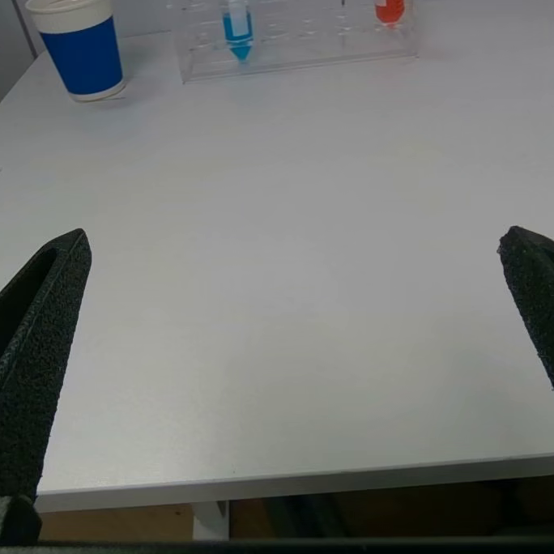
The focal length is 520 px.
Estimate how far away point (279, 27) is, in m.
0.57
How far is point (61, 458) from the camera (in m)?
0.23
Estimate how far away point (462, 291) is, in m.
0.28
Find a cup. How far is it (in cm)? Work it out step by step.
Location: (70, 10)
Edge pixels: (47, 48), (116, 37)
Apparent span = √((116 − 47)² + (48 − 37)²) = 70 px
Actual span ≈ 6.6 cm
Depth = focal length × actual span ÷ apparent span = 520 × 6.6 ÷ 70 = 49.0 cm
